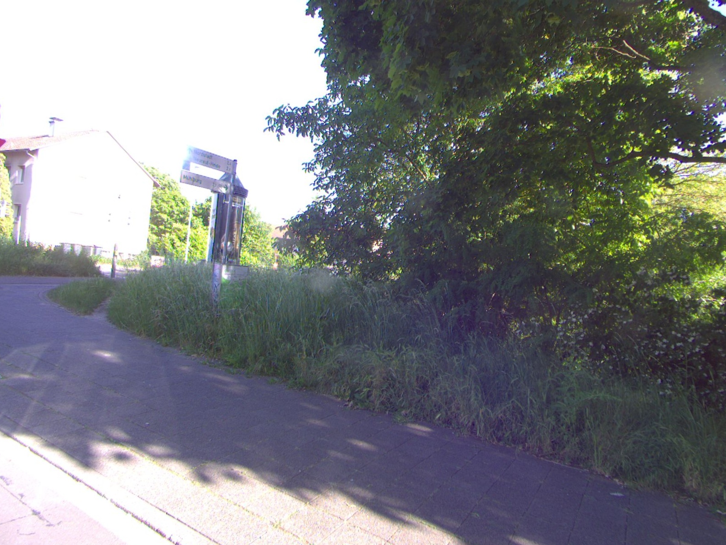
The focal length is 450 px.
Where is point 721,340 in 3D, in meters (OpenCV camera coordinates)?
(4.81, 0.88, 5.86)

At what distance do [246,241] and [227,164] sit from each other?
38348mm

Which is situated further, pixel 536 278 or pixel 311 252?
pixel 311 252

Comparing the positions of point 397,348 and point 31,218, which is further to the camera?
point 31,218

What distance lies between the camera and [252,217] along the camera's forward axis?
143ft

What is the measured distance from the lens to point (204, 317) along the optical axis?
737cm

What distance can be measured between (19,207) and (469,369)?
40.2 metres

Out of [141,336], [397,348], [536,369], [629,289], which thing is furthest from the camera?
[629,289]

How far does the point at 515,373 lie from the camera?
4960mm

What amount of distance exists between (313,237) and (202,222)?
34.6m

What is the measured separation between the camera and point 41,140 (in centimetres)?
3740

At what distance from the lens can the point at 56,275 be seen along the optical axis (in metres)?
13.9

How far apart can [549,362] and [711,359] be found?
8.26 feet

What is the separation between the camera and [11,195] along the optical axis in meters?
29.7

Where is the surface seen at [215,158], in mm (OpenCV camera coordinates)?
(-2535, -1883, 7807)

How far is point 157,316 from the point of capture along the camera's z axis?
7.53m

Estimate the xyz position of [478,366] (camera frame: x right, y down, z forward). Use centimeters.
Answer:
(130, 101, 496)

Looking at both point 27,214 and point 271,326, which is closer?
point 271,326

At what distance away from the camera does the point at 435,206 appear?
721 cm

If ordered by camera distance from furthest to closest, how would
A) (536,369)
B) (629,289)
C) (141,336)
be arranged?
(629,289) > (141,336) > (536,369)

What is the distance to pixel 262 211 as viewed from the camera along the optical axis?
1739 inches

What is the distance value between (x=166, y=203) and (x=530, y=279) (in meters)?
63.3

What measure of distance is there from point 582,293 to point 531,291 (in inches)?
38.7
